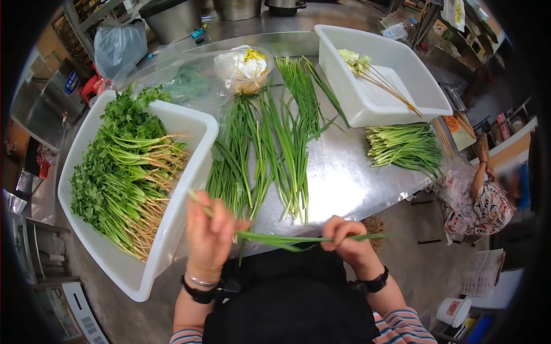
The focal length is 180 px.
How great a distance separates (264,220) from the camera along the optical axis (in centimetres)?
38.7

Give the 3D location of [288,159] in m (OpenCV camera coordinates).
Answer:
(0.038, -0.028, 0.414)

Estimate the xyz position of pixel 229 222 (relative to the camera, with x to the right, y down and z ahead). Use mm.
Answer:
(-59, 70, 232)

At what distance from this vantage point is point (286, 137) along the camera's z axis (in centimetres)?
44.5

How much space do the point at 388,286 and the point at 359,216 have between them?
0.199 m

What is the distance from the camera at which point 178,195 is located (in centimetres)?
24.9

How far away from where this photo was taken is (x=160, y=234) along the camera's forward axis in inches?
8.81

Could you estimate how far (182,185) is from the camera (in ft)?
0.836

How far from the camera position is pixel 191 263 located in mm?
236

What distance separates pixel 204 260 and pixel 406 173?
58.0 cm

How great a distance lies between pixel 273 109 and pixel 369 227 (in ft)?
2.103

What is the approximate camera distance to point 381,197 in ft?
1.357

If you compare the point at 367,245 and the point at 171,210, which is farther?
the point at 367,245

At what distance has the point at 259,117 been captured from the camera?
46.3 cm

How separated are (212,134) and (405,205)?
56.43 inches

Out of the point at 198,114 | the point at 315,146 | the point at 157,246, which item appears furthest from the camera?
the point at 315,146

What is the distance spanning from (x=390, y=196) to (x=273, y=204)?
332 mm

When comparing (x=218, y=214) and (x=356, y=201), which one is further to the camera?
(x=356, y=201)

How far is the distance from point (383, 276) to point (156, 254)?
429 millimetres

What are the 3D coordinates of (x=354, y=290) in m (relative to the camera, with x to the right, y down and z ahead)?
(0.164, 0.238, 0.266)

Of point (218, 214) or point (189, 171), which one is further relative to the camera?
point (189, 171)

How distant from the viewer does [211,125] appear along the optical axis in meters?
0.291

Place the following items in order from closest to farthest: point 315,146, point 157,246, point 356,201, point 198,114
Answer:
point 157,246 → point 198,114 → point 356,201 → point 315,146
